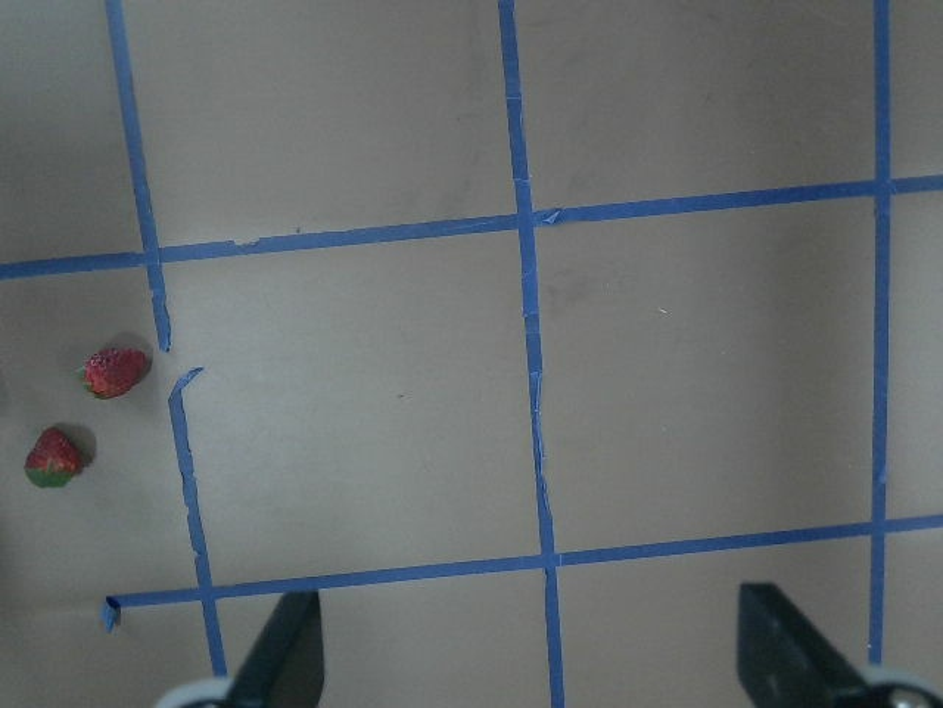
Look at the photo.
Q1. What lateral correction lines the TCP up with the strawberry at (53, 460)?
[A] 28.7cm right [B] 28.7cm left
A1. [B]

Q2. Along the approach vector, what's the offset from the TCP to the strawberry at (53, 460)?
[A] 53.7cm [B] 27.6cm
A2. [B]

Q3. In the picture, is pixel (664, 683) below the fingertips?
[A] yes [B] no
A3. [A]

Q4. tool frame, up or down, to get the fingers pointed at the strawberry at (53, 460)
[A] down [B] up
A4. [A]

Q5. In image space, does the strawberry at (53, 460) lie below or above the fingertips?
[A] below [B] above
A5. [B]

